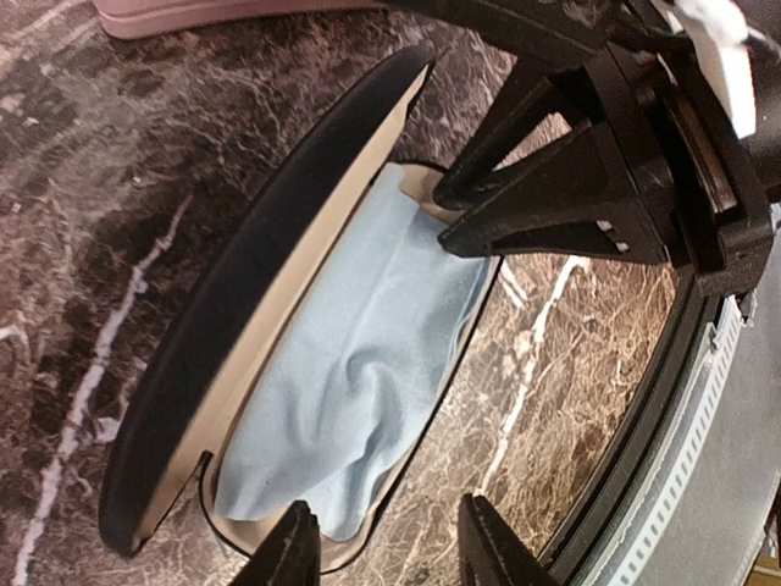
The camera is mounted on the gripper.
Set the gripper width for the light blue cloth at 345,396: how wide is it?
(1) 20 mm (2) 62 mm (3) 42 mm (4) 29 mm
(2) 62 mm
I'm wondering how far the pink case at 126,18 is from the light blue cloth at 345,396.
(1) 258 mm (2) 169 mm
(2) 169 mm
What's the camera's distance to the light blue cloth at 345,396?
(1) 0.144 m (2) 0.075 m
(1) 0.144 m
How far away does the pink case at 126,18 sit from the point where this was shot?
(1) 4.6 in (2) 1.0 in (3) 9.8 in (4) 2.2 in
(1) 4.6 in
